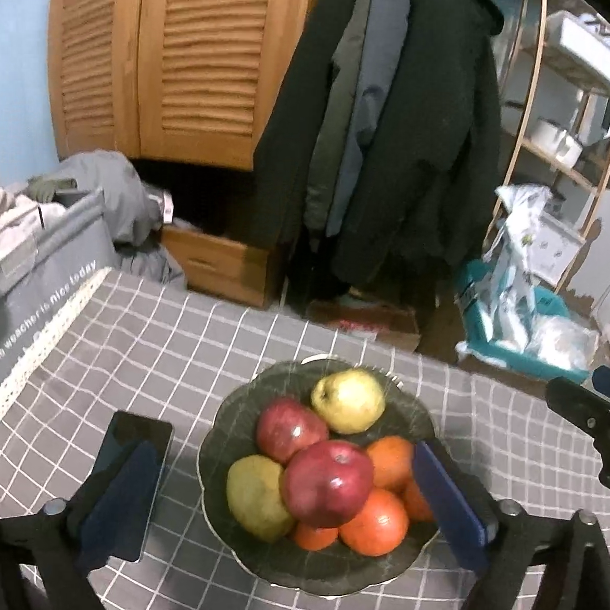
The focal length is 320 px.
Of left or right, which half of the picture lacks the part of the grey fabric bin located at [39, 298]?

Right.

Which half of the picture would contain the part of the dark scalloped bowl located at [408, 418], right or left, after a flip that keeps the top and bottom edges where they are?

Left.

